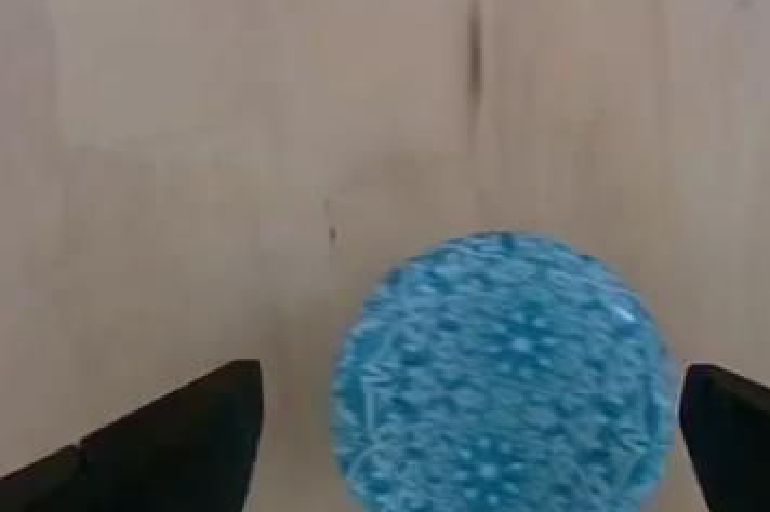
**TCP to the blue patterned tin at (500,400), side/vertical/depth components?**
right by 0.7 cm / down by 1.1 cm / forward by 1.6 cm

